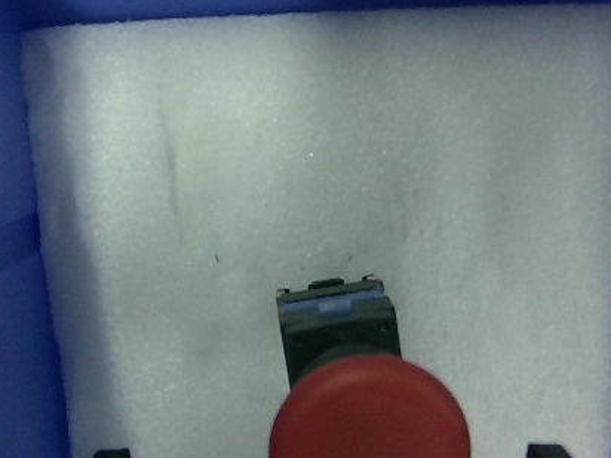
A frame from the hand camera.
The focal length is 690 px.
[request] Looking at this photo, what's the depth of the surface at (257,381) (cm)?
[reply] approximately 20.6 cm
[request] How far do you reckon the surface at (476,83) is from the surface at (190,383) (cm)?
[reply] approximately 12.1 cm
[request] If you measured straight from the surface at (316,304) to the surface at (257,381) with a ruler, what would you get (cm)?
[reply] approximately 4.1 cm
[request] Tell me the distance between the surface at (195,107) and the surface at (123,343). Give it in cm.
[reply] approximately 7.2 cm
